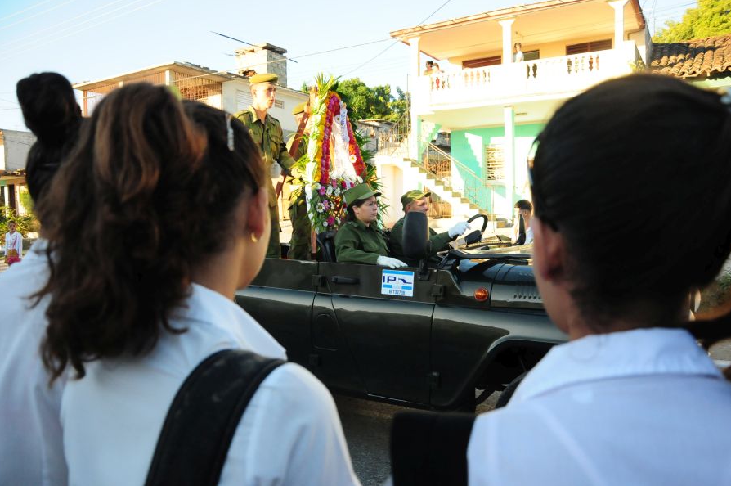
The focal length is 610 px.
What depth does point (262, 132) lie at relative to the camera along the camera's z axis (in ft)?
19.2

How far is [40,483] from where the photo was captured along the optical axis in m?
1.29

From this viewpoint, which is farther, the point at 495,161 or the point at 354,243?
the point at 495,161

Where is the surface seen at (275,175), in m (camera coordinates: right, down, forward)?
(-2.68, -2.02, 18.11)

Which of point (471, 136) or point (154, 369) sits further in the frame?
point (471, 136)

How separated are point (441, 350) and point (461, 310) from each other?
0.88 ft

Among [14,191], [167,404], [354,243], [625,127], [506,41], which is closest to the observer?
[625,127]

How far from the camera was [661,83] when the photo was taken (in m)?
0.79

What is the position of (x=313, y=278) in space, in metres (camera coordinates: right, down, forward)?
(-0.37, 0.25, 4.27)

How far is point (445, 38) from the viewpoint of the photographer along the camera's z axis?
20.0m

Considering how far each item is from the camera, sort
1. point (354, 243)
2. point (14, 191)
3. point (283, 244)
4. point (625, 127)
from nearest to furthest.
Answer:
point (625, 127)
point (354, 243)
point (283, 244)
point (14, 191)

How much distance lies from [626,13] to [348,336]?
17201 millimetres

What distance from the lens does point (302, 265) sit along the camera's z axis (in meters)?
4.36

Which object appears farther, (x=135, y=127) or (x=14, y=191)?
(x=14, y=191)

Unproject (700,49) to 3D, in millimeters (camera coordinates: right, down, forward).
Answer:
(9321, -5383, 16852)

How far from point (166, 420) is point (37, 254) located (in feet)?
2.07

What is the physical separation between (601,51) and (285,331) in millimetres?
16629

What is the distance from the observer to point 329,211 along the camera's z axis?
220 inches

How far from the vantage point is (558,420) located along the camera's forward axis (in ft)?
2.38

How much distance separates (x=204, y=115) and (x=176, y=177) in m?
0.17

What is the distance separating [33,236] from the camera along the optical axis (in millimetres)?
28313

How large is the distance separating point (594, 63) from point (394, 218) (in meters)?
7.12

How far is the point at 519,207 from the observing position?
16.2ft
